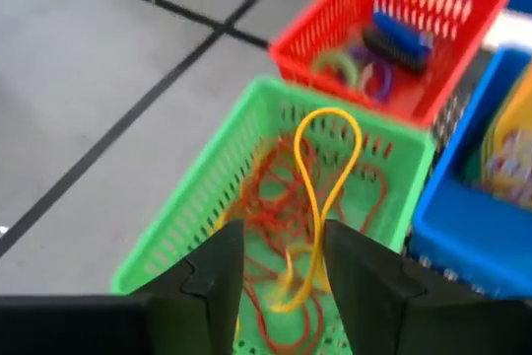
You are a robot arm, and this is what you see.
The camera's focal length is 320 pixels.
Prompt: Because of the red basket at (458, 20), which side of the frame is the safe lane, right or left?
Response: left

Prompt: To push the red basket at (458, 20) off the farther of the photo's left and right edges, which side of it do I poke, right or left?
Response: right

